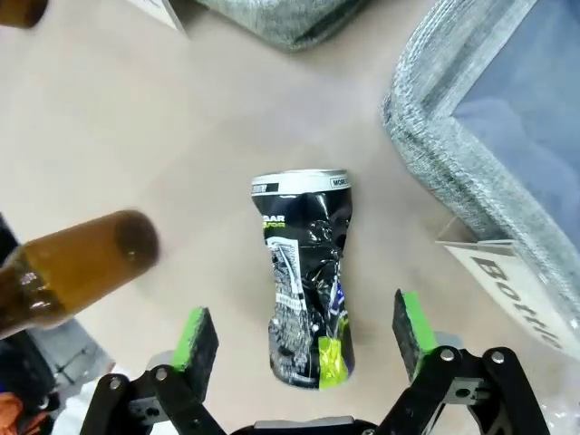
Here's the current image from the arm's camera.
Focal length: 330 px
[INFO] depth at the point at (43, 150): 10.5 inches.
[INFO] viewer distance to the dark can at (304, 281): 6.7 inches.
[INFO] the point at (229, 309) observed depth: 9.5 inches.
[INFO] depth at the point at (197, 149): 8.8 inches.
[INFO] viewer distance to the point at (381, 20): 6.9 inches.
[INFO] the point at (517, 58) depth: 5.9 inches.
